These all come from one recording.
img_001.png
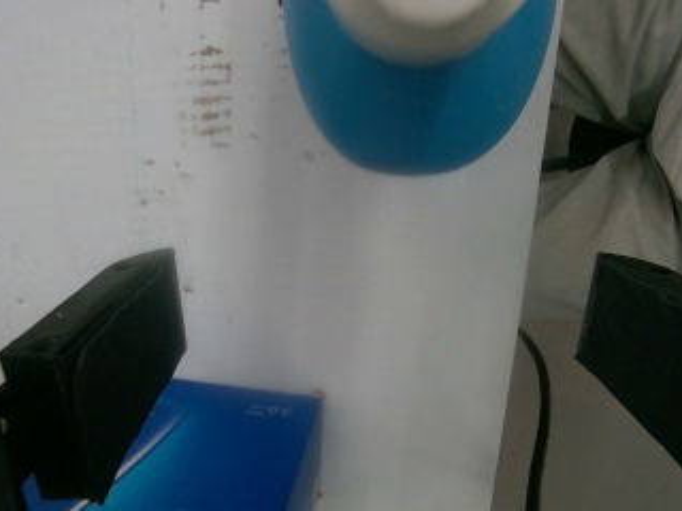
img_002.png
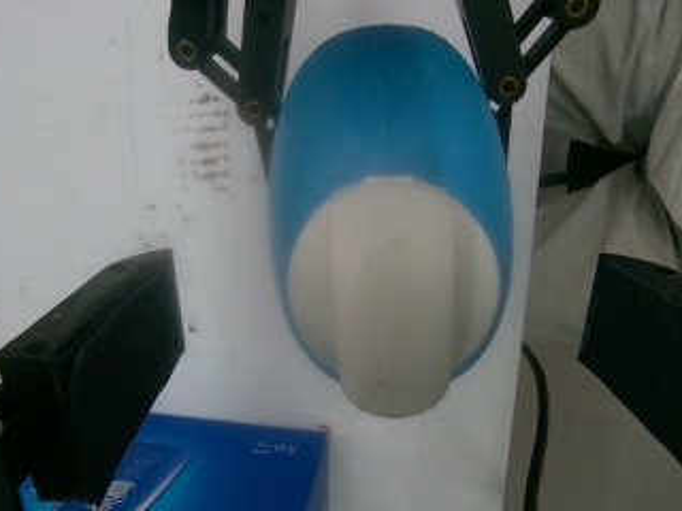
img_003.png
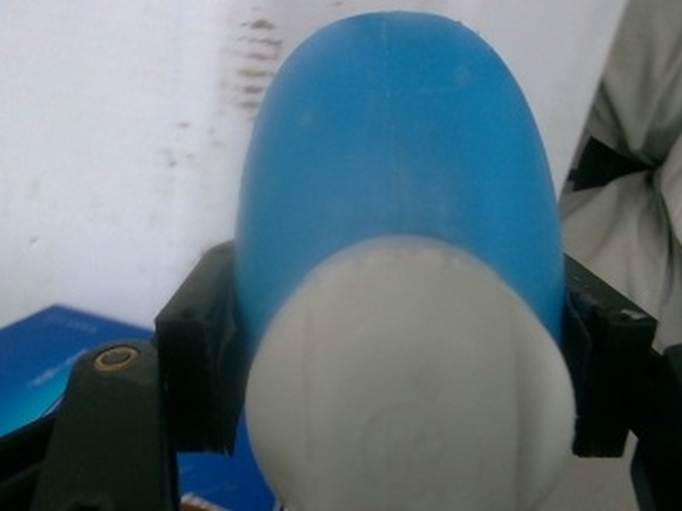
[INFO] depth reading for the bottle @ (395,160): 75 mm
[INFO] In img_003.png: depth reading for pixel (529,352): 64 mm
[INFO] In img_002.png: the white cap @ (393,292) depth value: 63 mm
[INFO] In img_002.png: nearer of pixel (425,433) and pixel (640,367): pixel (640,367)
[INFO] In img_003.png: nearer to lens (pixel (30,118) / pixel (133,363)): pixel (133,363)
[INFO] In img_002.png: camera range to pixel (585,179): 564 mm
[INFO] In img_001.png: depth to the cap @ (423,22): 57 mm
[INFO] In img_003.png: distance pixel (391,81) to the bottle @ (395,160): 15 mm
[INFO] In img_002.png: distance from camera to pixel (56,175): 367 mm
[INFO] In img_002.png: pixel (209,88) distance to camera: 339 mm
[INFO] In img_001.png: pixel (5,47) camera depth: 349 mm
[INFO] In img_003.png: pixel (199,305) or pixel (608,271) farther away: pixel (608,271)
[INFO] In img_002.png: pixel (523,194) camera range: 328 mm
